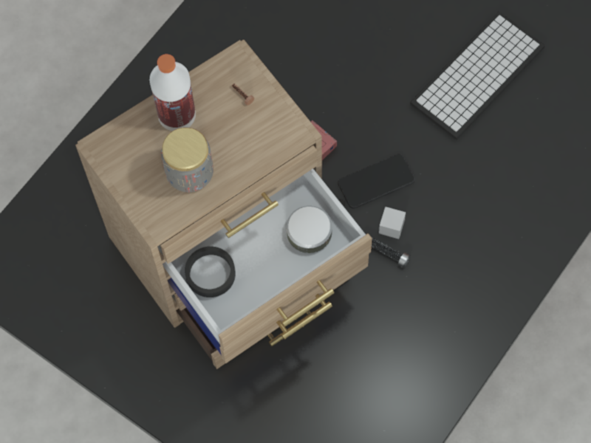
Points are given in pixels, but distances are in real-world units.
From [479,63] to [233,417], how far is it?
937mm

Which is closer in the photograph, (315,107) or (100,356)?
(100,356)

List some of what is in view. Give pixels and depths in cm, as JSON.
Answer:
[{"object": "bolt", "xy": [247, 98], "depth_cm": 258.2}]

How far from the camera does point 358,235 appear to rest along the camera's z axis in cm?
263.0

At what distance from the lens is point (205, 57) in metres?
3.137

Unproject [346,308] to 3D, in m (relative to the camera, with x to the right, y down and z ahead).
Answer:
(0.104, 0.178, 2.905)

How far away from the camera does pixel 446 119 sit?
304.8cm

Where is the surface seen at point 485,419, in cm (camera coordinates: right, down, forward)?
(48.8, 50.9, 366.9)

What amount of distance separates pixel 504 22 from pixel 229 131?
2.788 ft

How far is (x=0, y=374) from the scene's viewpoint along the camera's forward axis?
3.738 meters

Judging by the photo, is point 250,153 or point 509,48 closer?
point 250,153

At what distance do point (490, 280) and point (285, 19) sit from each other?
75.0 cm

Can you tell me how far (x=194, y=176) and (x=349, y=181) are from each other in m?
0.607

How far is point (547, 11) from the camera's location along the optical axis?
3166 mm

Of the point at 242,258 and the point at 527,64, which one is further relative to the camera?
the point at 527,64

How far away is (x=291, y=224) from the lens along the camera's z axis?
2648 millimetres

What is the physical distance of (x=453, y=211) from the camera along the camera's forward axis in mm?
2984

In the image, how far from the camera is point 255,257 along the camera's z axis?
266.2cm
